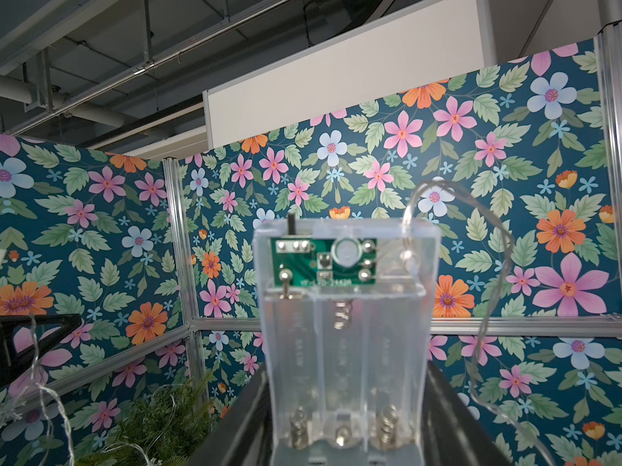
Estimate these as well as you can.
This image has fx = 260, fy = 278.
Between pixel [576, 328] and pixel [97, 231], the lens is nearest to pixel [576, 328].
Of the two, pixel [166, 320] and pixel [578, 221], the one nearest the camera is pixel [578, 221].
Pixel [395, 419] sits 7.9 cm from the camera.
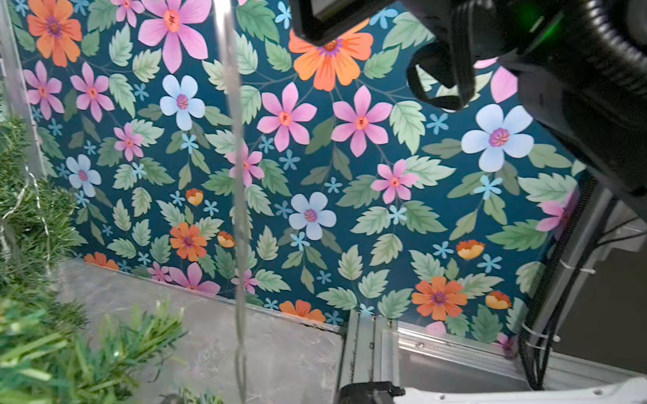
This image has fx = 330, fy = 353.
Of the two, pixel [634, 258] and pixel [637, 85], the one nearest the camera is pixel [637, 85].
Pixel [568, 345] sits 57.6 cm from the camera.
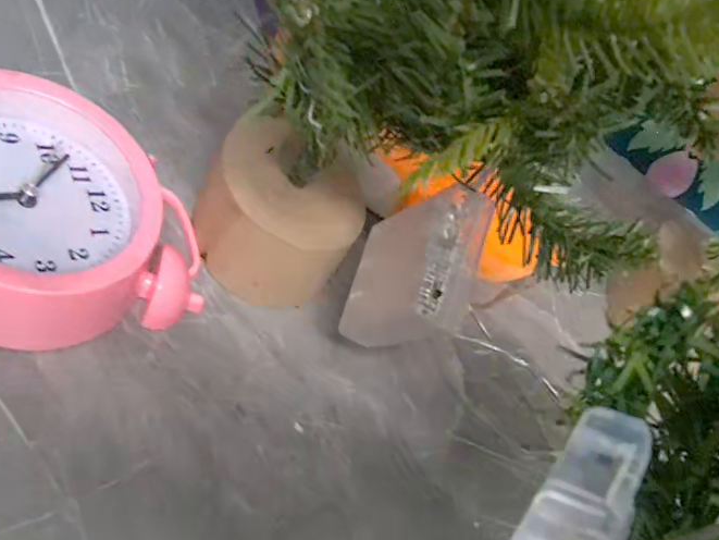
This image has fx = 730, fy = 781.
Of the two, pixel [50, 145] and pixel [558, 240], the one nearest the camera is pixel [558, 240].
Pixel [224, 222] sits 36.4 cm from the camera.
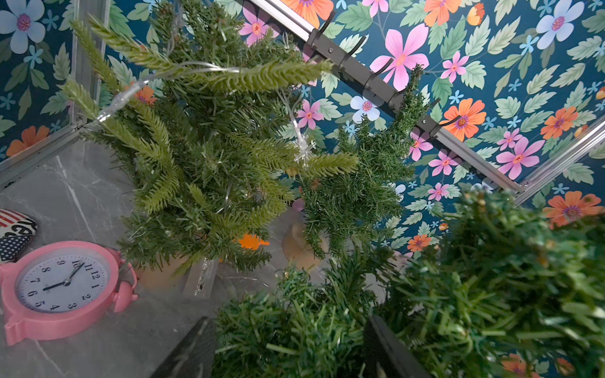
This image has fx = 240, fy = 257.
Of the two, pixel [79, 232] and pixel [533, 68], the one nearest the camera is pixel [79, 232].
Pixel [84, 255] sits 31.4 cm from the camera.
